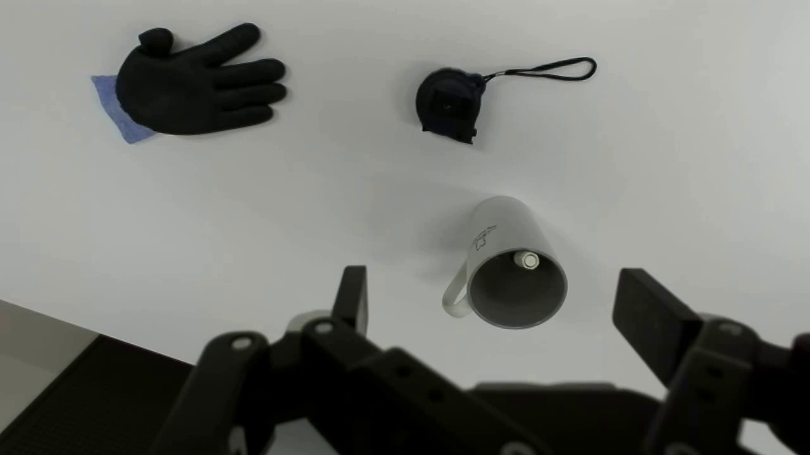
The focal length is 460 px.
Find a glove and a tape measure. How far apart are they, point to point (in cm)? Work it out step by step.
Glove: pixel (183, 95), depth ≈ 44.7 cm
Tape measure: pixel (449, 100), depth ≈ 42.4 cm
Gap across the image ≈ 25.4 cm
Depth gap = 44.7 - 42.4 = 2.3 cm
Straight-line distance = √(gap across the image² + depth gap²) = √(25.4² + 2.3²) = 25.5 cm
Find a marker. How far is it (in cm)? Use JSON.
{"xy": [527, 260], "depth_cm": 37.0}
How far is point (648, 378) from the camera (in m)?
0.60
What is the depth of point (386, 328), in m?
0.59
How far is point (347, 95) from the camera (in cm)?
45.7
